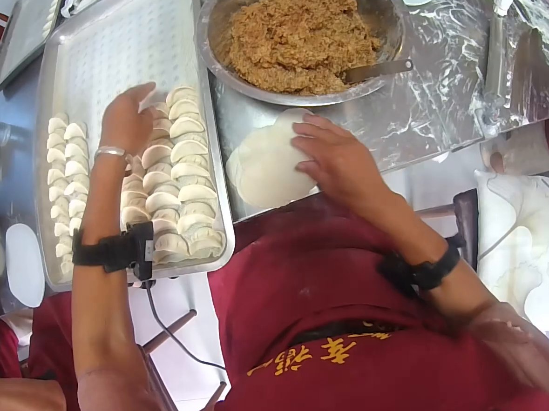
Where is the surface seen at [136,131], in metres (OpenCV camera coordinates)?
(-0.157, -0.088, 0.296)

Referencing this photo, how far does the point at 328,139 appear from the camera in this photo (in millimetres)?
324

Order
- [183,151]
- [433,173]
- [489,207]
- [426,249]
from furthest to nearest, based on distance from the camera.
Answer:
[433,173] → [489,207] → [183,151] → [426,249]

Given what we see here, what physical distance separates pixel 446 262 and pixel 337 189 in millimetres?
154

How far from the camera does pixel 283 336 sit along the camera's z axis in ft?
1.016

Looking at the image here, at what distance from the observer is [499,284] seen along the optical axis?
17.33 inches

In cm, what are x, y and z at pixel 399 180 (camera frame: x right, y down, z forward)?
(44.7, -9.8, 96.4)

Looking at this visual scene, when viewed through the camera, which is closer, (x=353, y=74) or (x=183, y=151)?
(x=353, y=74)

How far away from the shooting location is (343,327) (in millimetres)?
282

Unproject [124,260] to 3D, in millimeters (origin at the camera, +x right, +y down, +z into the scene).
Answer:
(-161, 56, 272)

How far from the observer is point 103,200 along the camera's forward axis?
0.857ft

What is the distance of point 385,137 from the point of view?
379mm

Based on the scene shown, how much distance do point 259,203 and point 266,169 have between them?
0.047m

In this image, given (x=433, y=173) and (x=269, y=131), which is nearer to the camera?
(x=269, y=131)

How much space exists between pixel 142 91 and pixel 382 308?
396 millimetres

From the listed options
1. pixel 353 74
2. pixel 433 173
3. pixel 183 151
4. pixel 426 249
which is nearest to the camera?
pixel 426 249

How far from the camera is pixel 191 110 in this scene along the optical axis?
0.395 m

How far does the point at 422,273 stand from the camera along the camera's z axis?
288 millimetres

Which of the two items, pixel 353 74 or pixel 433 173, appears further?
pixel 433 173

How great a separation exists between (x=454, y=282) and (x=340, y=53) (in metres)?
0.305

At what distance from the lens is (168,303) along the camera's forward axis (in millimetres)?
1002

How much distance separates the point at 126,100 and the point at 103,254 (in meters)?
0.184

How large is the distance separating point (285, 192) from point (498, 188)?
1.517 feet
